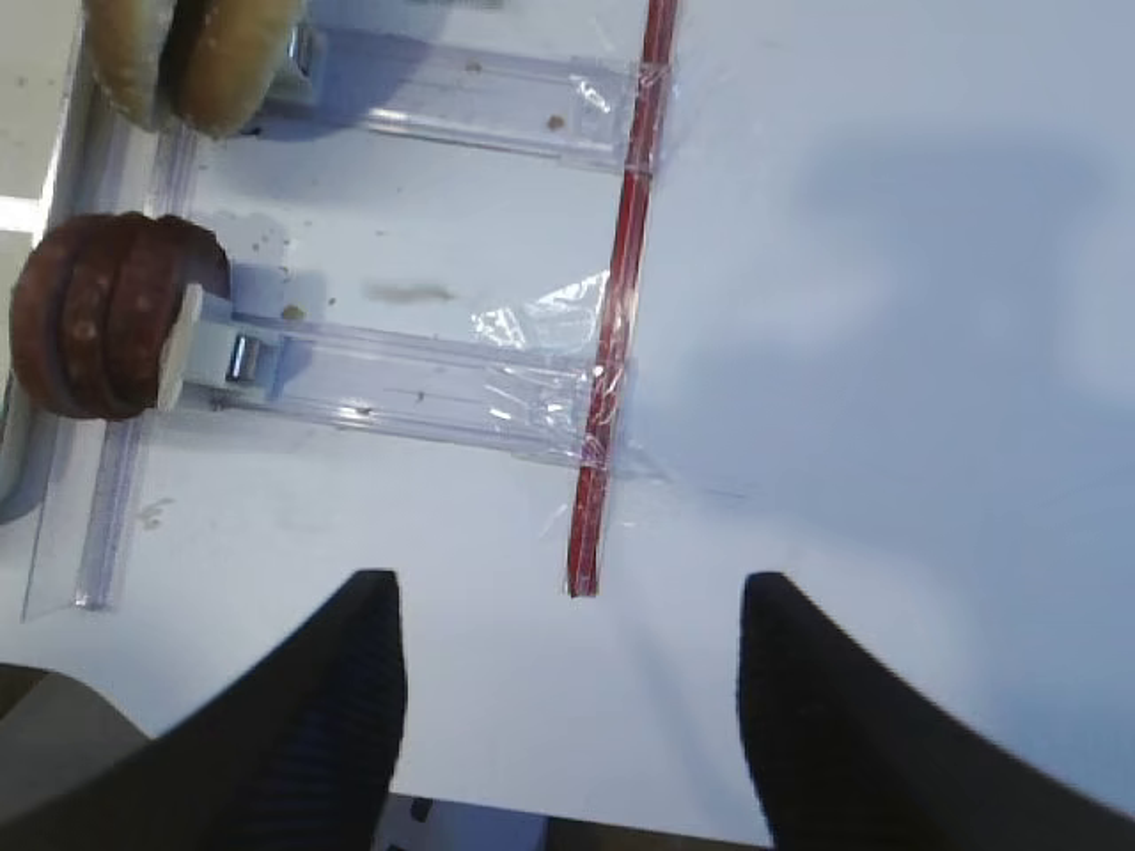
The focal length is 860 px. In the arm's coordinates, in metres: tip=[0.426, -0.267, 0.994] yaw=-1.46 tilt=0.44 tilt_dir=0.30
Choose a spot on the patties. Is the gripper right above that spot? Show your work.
Patties: at (89, 320)
Spot straight below the gripper: (613, 520)
Gap right in the image ≈ -0.147 m
Gap up in the image ≈ 0.062 m
Image right, in the arm's axes = (cos(yaw), sin(yaw)) = (cos(-1.46), sin(-1.46)) = (0.111, -0.994)
Image up, in the arm's axes = (-sin(yaw), cos(yaw)) = (0.994, 0.111)
Move = gap right × image right + gap up × image up = -0.147 × (0.111, -0.994) + 0.062 × (0.994, 0.111) = (0.045, 0.153) m
New position = tip + move = (0.426, -0.267) + (0.045, 0.153) = (0.471, -0.114) m
Distance to move = √(0.045² + 0.153²) = 0.159 m
Lined up (within 0.02 m)? 0.159 ≥ 0.02, so no
